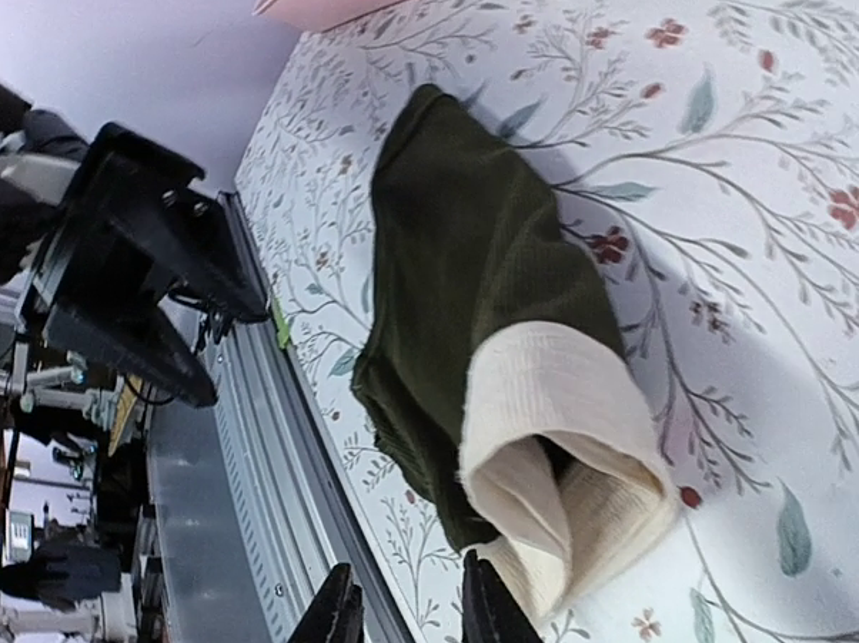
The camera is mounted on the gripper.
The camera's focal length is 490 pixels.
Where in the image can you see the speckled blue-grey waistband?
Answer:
I'd need a view that shows the speckled blue-grey waistband, and this one doesn't.
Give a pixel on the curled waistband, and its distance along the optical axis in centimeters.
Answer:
560,421, 10.1cm
